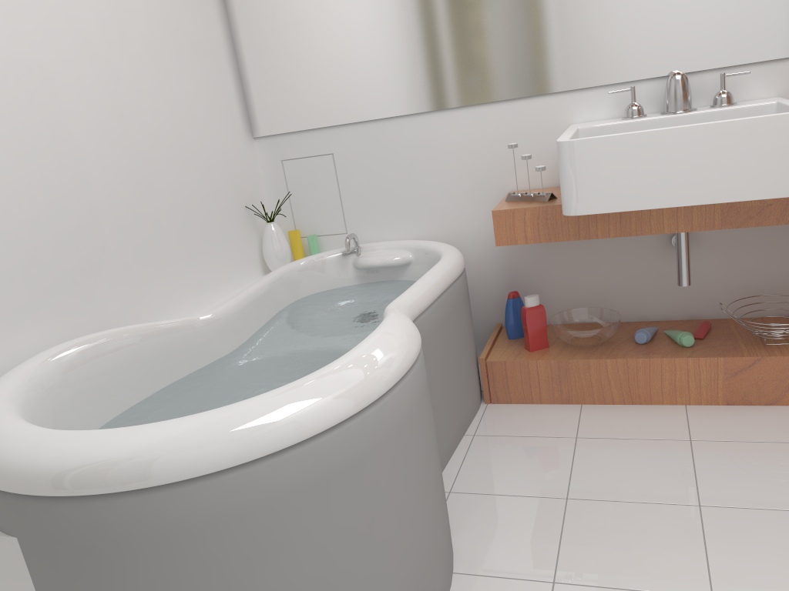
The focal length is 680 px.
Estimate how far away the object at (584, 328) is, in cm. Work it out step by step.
Opposite edges: (550, 323), (620, 318)
Actual size ≈ 25.3 cm
Size in pixels = √((620 − 550)² + (323 − 318)²) = 70 px
Distance = focal length × actual size ÷ size in pixels = 680 × 25.3 ÷ 70 = 245.8 cm
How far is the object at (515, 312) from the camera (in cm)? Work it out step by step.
Opposite edges: (514, 291), (514, 339)
Actual size ≈ 18.3 cm
Size in pixels = 339 − 291 = 48 px
Distance = focal length × actual size ÷ size in pixels = 680 × 18.3 ÷ 48 = 259.2 cm
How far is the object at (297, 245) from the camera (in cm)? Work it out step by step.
Opposite edges: (293, 230), (299, 259)
Actual size ≈ 12.8 cm
Size in pixels = √((299 − 293)² + (259 − 230)²) = 30 px
Distance = focal length × actual size ÷ size in pixels = 680 × 12.8 ÷ 30 = 290.1 cm
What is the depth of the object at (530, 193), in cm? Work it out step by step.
Opposite edges: (516, 143), (516, 201)
Actual size ≈ 19.9 cm
Size in pixels = 201 − 143 = 58 px
Distance = focal length × actual size ÷ size in pixels = 680 × 19.9 ÷ 58 = 233.3 cm
